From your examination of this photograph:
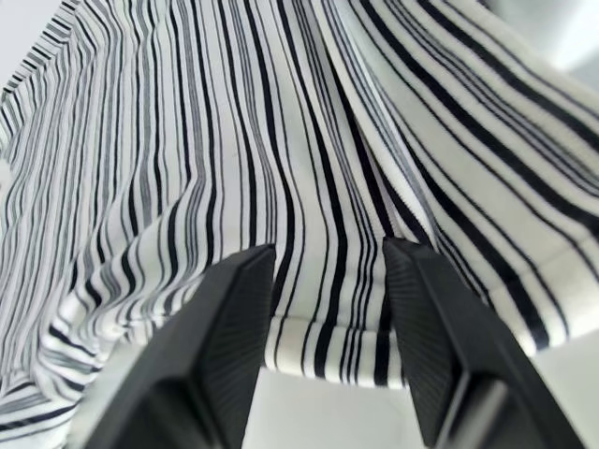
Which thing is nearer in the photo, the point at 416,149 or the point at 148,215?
the point at 416,149

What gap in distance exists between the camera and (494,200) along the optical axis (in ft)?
0.298

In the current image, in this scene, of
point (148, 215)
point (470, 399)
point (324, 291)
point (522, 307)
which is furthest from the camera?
point (148, 215)

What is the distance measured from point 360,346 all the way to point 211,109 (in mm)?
170

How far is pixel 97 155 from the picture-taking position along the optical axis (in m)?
0.234

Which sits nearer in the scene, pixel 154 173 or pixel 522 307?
pixel 522 307

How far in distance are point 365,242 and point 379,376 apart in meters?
0.045

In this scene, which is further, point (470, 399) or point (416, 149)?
point (416, 149)

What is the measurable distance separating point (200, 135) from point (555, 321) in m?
0.194

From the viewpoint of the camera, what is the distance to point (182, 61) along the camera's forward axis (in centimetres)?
21.3

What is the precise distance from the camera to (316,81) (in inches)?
5.41

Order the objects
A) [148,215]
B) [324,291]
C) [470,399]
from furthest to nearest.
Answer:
[148,215]
[324,291]
[470,399]

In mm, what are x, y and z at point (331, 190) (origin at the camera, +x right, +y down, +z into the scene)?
(9, -21, 120)

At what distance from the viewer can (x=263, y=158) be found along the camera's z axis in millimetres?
142

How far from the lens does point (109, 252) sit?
0.582 ft

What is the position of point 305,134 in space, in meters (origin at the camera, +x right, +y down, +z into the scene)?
(-0.002, -0.050, 0.134)

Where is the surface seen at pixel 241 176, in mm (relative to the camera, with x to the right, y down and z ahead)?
(-35, -33, 147)

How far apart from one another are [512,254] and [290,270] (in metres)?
0.074

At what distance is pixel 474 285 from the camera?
0.087 m

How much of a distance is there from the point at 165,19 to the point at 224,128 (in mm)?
152

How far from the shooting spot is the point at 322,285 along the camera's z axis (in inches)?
4.23

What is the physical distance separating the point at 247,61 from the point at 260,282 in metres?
0.155

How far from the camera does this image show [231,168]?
0.157m
